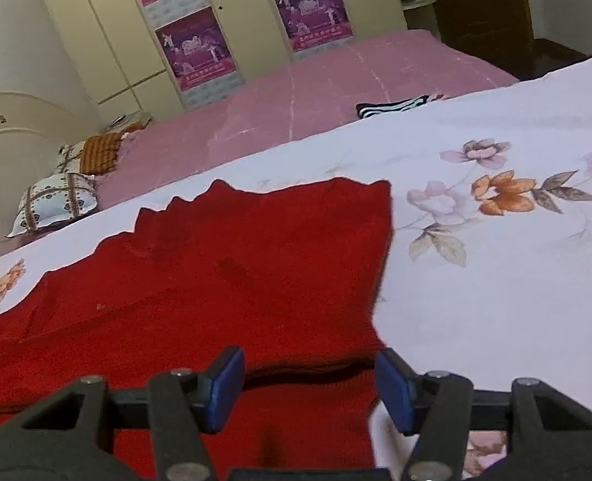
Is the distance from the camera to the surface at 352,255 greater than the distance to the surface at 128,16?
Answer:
No.
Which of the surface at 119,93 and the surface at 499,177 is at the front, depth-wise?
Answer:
The surface at 499,177.
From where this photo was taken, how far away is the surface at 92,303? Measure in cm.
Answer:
About 34.5 centimetres.
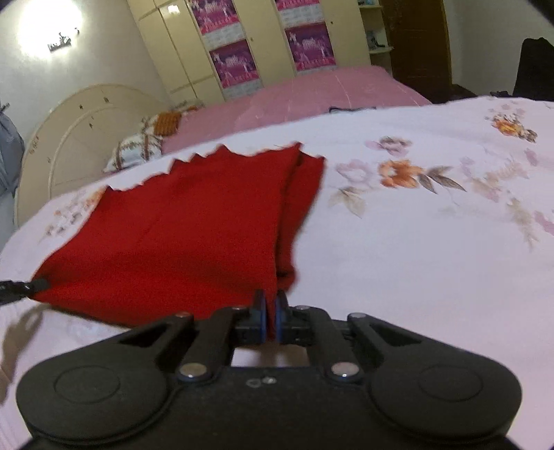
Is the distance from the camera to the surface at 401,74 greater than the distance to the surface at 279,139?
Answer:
Yes.
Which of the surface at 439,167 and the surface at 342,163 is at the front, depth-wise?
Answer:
The surface at 439,167.
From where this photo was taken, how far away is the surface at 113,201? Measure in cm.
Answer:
About 38.9 centimetres.
